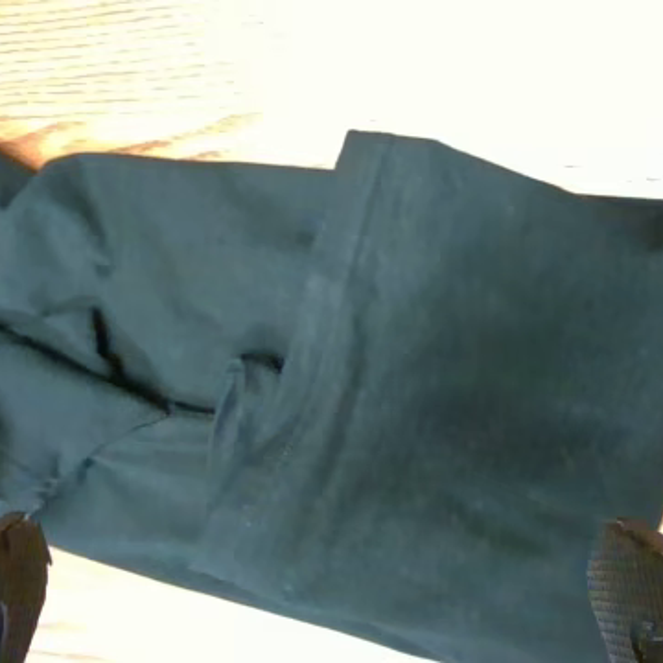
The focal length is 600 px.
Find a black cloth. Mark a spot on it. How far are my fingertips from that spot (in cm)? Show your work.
Where the fingertips would meet: at (315, 548), depth ≈ 9.5 cm
Black cloth: at (312, 383), depth ≈ 27.2 cm
Ahead = object depth - fingertip depth = 27.2 - 9.5 = 17.7 cm
Right of the fingertips ≈ -0.2 cm
Down from the fingertips ≈ -1.0 cm
Distance = √(ahead² + right² + down²) = √(17.7² + (-0.2)² + (-1.0)²) = 17.7 cm
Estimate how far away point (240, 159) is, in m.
0.268
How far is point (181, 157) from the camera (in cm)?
27.8
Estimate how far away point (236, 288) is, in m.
0.278
